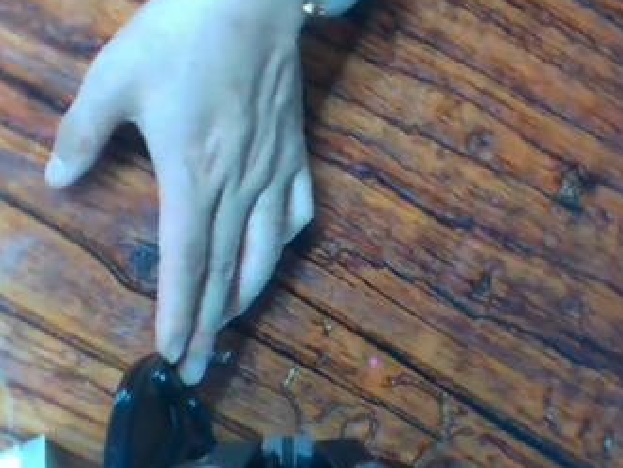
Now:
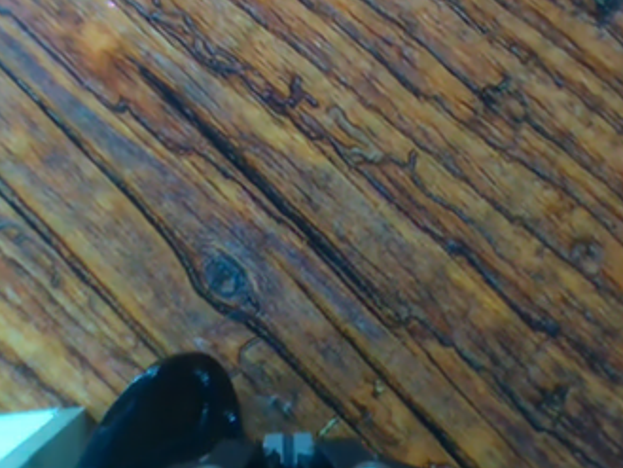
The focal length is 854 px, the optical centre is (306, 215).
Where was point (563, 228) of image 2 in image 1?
[455, 125]
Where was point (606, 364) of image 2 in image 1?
[519, 241]
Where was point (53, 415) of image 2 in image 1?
[19, 451]
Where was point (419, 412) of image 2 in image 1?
[369, 336]
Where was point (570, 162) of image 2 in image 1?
[447, 60]
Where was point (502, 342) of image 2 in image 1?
[427, 248]
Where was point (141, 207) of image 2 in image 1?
[39, 217]
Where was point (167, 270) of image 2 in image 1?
[87, 273]
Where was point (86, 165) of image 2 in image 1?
out of view
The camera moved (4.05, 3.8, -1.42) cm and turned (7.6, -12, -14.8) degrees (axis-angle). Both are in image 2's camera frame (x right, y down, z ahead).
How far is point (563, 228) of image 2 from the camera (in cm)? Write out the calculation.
Same point in image 1: (455, 125)
Lens distortion: small
Without the rotation = (455, 125) rotated by (-7.6, 12, 14.8) degrees = (652, 303)
Disparity in x = 652 - 563 = 89 px
Pixels from centre = 652 - 306 = 346 px
Depth = (focal length * move right - pixels from centre * move ahead) / disparity = (854 * 4.05 - 346 * (-1.42)) / 89 = (3458.7 - (-491.32)) / 89 = 3950.02 / 89 = 44.4 cm
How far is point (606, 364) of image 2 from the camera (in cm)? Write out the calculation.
Same point in image 1: (519, 241)
Lens distortion: small
Without the rotation = (519, 241) rotated by (-7.6, 12, 14.8) degrees = (696, 445)
Disparity in x = 696 - 606 = 90 px
Pixels from centre = 696 - 306 = 390 px
Depth = (focal length * move right - pixels from centre * move ahead) / disparity = (854 * 4.05 - 390 * (-1.42)) / 90 = (3458.7 - (-553.8)) / 90 = 4012.5 / 90 = 44.6 cm
